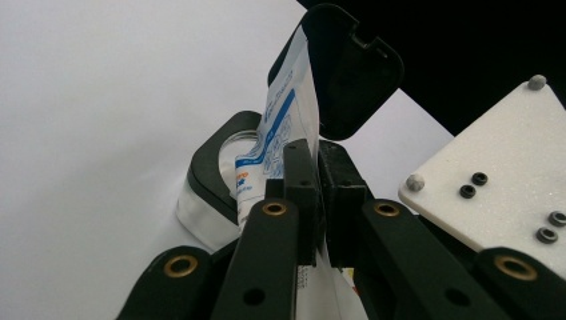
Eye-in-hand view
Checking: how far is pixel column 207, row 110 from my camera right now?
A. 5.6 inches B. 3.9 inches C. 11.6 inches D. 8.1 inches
C. 11.6 inches
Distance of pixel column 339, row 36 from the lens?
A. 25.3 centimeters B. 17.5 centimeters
B. 17.5 centimeters
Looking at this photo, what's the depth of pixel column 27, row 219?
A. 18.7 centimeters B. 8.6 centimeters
A. 18.7 centimeters
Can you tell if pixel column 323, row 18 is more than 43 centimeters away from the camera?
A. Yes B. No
B. No
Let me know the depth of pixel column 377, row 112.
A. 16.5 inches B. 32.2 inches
A. 16.5 inches
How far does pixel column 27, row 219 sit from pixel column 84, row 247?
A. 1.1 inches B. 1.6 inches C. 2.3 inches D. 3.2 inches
B. 1.6 inches
